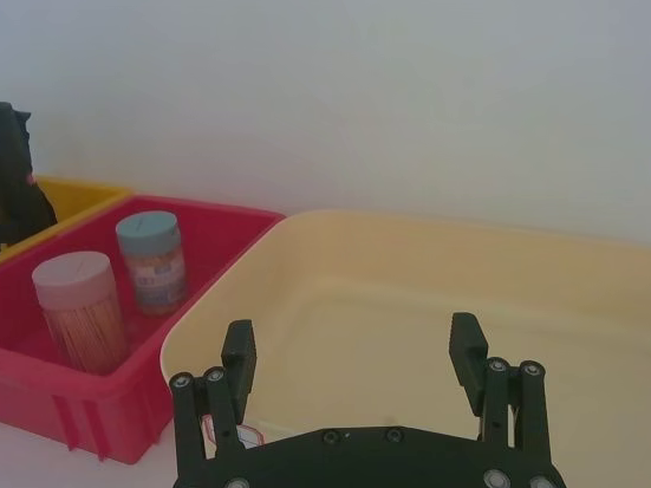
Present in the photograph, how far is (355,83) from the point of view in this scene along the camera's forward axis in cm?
39.8

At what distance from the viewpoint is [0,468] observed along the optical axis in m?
0.272

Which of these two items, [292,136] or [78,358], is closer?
[78,358]

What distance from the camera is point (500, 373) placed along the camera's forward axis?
0.146 meters

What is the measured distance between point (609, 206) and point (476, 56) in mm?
163

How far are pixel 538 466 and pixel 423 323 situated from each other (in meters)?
0.283

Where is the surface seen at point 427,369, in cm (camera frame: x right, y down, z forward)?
(7.5, 9.2, 34.0)

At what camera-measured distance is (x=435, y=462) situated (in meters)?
0.107

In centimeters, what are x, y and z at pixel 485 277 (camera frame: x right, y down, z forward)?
(13.4, 2.8, 38.9)

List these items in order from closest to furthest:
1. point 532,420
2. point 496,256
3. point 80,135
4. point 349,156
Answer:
1. point 532,420
2. point 496,256
3. point 349,156
4. point 80,135

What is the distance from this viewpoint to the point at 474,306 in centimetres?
39.6

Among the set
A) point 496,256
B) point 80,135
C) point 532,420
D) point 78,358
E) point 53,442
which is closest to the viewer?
point 532,420

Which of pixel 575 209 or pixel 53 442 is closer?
pixel 53 442

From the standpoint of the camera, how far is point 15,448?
11.15 inches

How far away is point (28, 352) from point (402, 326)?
0.966ft

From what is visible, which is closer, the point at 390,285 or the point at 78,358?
the point at 78,358

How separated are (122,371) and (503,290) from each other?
0.295 metres

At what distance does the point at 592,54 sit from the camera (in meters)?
0.331

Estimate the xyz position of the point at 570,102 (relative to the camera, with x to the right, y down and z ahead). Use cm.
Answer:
(18.7, -10.9, 34.9)

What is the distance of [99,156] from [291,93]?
250 mm

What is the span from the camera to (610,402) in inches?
12.02

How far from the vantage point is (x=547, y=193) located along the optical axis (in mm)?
382

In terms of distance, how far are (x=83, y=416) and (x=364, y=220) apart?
0.830 feet
